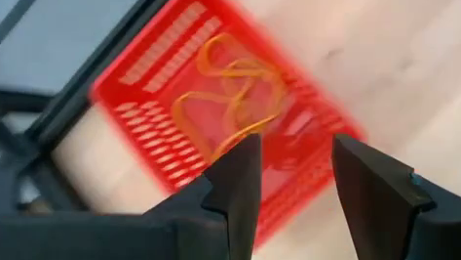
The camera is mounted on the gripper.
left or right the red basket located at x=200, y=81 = Left.
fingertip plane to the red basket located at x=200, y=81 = 147 millimetres.
